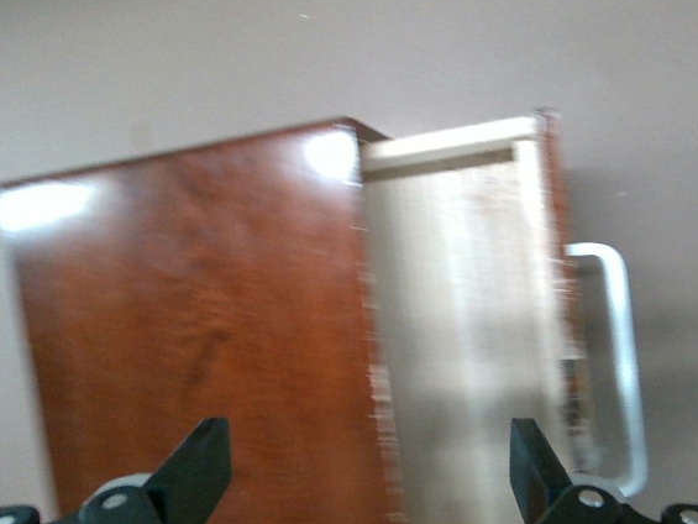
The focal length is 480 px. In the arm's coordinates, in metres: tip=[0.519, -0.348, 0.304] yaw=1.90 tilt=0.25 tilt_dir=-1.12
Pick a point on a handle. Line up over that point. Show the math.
Handle: at (633, 478)
Spot straight below the gripper: (447, 312)
Gap right in the image ≈ 0.121 m
Gap up in the image ≈ -0.100 m
Image right, in the arm's axes = (cos(yaw), sin(yaw)) = (cos(1.90), sin(1.90)) = (-0.323, 0.946)
Image up, in the arm's axes = (-sin(yaw), cos(yaw)) = (-0.946, -0.323)
Move = gap right × image right + gap up × image up = 0.121 × (-0.323, 0.946) + (-0.100) × (-0.946, -0.323) = (0.056, 0.147) m
Target = tip + move = (0.519, -0.348) + (0.056, 0.147) = (0.575, -0.201) m
Length of the move = √(0.056² + 0.147²) = 0.157 m
Lined up before the move (within 0.02 m)? 0.157 ≥ 0.02, so no
